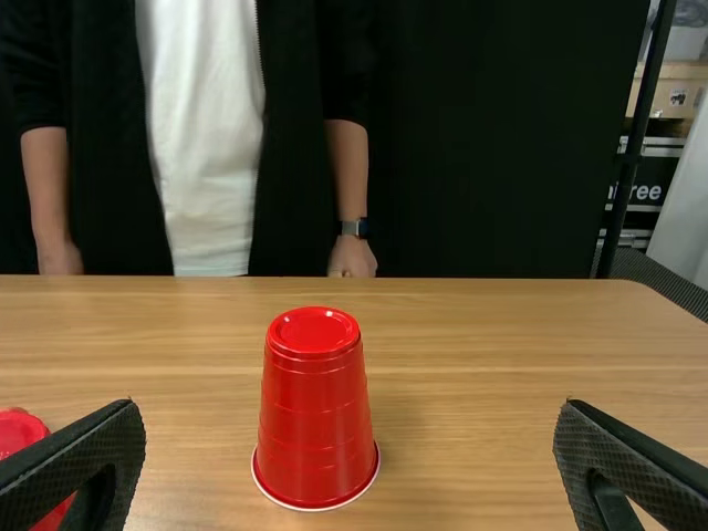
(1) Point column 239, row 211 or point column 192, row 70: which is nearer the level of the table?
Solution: point column 239, row 211
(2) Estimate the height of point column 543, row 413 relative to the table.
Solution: 0.0 centimeters
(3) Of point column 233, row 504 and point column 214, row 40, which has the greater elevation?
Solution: point column 214, row 40
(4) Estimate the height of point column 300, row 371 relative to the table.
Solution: 10.0 centimeters
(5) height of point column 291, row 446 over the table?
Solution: 4.5 centimeters
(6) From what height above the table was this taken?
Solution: 26.5 centimeters
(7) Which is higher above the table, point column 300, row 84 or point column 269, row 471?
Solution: point column 300, row 84
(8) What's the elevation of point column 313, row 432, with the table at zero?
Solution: 5.8 centimeters
